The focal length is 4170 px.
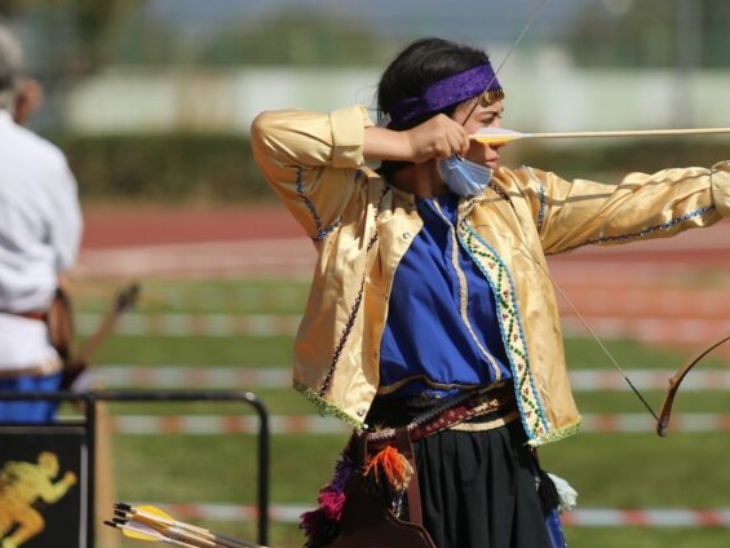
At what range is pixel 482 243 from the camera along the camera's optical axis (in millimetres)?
8926

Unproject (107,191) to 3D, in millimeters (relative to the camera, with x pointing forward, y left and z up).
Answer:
(77609, 4768, 1522)

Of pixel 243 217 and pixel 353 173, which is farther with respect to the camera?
pixel 243 217

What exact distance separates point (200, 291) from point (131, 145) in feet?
118

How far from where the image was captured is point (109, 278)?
1717 inches

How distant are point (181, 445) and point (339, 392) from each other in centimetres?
1467

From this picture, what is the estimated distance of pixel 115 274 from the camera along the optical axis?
48515 millimetres

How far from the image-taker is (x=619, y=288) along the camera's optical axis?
4403 centimetres

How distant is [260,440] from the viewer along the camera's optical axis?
38.7 feet

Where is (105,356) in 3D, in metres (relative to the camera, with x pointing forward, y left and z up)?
(31.18, 1.93, -0.61)

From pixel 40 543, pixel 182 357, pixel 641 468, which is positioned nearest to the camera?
pixel 40 543

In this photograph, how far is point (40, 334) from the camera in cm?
1221

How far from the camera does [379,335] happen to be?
875 cm

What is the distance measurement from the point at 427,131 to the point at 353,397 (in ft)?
1.91

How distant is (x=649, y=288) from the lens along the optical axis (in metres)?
44.1

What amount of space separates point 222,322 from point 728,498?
16346 millimetres

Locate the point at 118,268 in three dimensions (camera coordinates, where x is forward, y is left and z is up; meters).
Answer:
(51.18, 3.02, 0.07)

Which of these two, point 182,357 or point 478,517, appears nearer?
point 478,517

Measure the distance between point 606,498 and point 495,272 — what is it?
37.8 feet

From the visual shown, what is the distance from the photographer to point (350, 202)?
353 inches

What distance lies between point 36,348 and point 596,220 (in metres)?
3.18

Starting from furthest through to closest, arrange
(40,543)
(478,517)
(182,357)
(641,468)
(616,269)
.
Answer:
(616,269) > (182,357) > (641,468) > (40,543) > (478,517)

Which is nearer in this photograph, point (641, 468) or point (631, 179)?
point (631, 179)
